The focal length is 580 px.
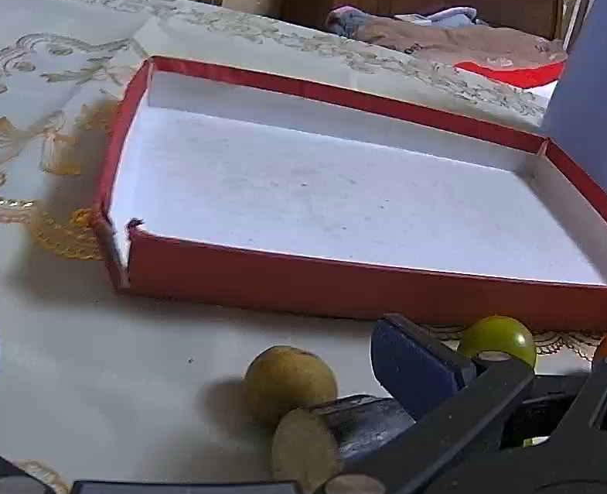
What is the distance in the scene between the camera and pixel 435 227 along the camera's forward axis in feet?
1.090

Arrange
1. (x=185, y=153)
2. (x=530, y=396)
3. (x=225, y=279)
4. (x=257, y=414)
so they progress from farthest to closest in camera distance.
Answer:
(x=185, y=153), (x=225, y=279), (x=257, y=414), (x=530, y=396)

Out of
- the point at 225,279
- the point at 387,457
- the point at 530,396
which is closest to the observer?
the point at 387,457

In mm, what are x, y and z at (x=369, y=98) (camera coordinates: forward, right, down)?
(393, 48, -101)

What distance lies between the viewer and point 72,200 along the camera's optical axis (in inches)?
9.85

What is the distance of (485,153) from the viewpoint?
16.96 inches

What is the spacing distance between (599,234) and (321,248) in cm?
22.3

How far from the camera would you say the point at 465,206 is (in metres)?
0.367

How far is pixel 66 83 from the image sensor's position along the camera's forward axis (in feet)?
1.196

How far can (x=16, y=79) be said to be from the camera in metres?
0.347

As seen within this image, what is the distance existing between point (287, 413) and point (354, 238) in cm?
13.7

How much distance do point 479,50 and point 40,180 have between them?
1.377 meters

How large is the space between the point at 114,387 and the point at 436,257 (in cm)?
18.7

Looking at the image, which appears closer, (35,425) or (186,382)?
(35,425)

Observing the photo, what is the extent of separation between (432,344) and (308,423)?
2.11 inches

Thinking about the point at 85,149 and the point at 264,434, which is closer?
the point at 264,434

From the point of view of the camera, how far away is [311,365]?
183mm

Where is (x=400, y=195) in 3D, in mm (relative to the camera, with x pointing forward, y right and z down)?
(353, 60, -30)

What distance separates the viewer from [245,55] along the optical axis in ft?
1.700

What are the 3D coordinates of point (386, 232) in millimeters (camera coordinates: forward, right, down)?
(314, 45, -7)

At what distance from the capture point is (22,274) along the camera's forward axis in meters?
0.203

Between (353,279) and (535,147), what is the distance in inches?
11.38

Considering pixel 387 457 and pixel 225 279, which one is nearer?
pixel 387 457
